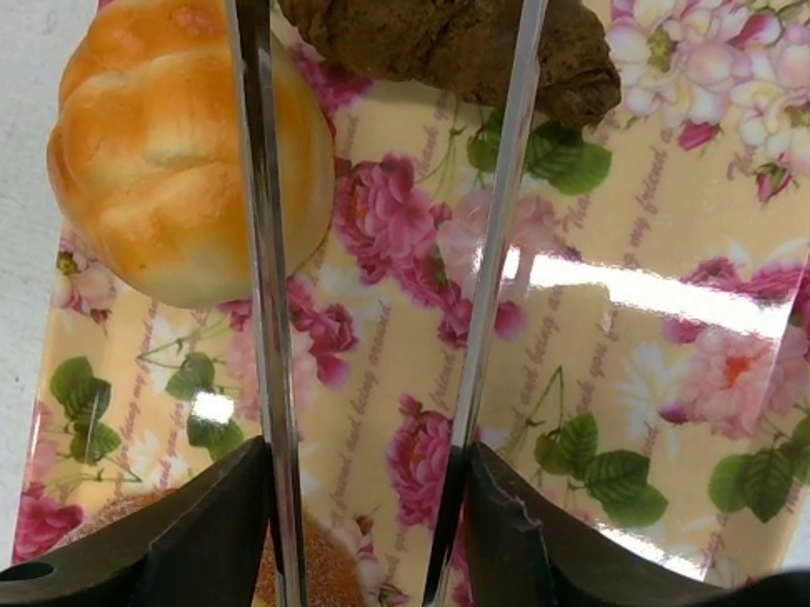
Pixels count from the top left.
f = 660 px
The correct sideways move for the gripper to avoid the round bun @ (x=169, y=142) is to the right.
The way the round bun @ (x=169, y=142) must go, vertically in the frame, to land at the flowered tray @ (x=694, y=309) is down.
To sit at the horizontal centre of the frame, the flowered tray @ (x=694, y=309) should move left.
